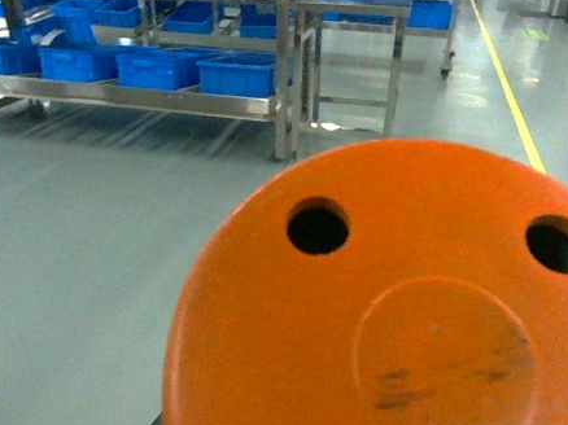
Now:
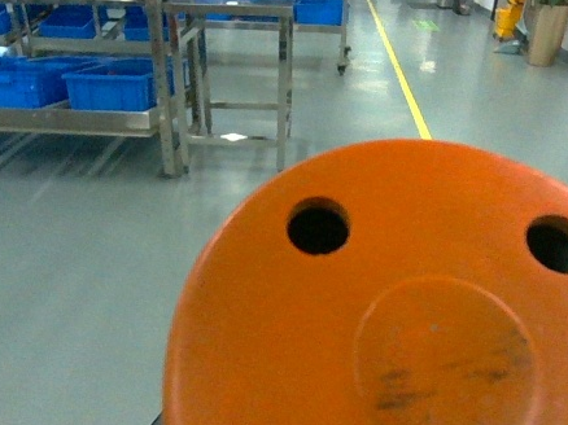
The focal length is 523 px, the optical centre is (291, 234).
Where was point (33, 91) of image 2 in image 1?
[170, 75]
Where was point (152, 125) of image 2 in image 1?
[270, 111]
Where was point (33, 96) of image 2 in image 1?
[169, 80]
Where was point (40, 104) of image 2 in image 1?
[175, 87]
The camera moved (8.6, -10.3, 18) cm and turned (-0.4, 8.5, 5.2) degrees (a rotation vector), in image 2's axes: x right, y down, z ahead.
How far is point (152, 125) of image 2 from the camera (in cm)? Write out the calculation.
Match in image 1: (270, 111)
Lens distortion: small
Corrected for the turn = (270, 111) rotated by (0.4, -8.5, -5.2) degrees = (180, 111)
Shift in x = 180 − 152 = 28 px
Pixels from centre = 180 − 291 = -111 px
Depth = (focal length × move right − pixels from centre × move ahead) / shift = (523 × 8.6 − (-111) × 18) / 28 = (4497.8 − (-1998)) / 28 = 6495.8 / 28 = 232.0 cm
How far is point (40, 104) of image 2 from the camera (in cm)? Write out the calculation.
Match in image 1: (175, 87)
Lens distortion: small
Corrected for the turn = (175, 87) rotated by (0.4, -8.5, -5.2) degrees = (76, 91)
Shift in x = 76 − 40 = 36 px
Pixels from centre = 76 − 291 = -215 px
Depth = (focal length × move right − pixels from centre × move ahead) / shift = (523 × 8.6 − (-215) × 18) / 36 = (4497.8 − (-3870)) / 36 = 8367.8 / 36 = 232.4 cm
